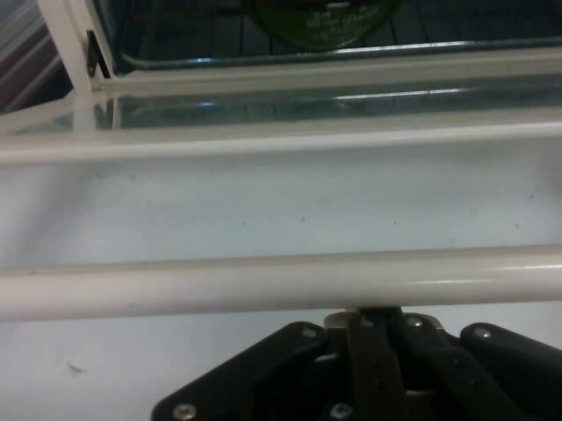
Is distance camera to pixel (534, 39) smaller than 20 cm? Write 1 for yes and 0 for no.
0
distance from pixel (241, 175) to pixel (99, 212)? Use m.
They're about 0.105 m apart.
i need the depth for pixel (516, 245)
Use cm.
Maybe 34.4 cm.
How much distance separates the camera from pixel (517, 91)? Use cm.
Depth: 36.7 cm.
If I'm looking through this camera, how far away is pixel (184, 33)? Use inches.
18.4 in from the camera.
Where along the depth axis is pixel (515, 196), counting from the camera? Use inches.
14.6 in from the camera.
